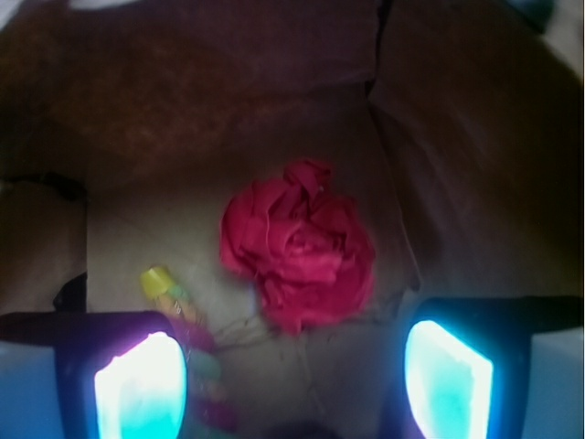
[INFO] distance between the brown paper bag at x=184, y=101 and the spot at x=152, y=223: 6.1 cm.
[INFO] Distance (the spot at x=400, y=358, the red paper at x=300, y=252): 7.7 cm.
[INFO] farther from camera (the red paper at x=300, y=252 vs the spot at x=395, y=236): The spot at x=395, y=236.
